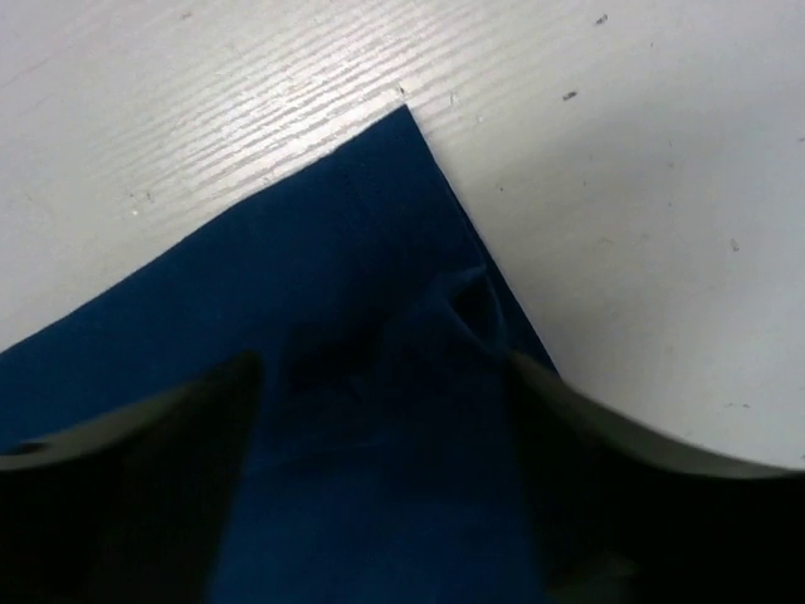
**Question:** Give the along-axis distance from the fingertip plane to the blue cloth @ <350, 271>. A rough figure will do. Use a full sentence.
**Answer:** Counting only the direction the gripper points, the blue cloth @ <350, 271> is ahead of the jaw tips by 3 cm.

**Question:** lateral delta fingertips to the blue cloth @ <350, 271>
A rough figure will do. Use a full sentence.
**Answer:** Centering the tool tip on the blue cloth @ <350, 271> calls for a sideways translation of 1 cm left.

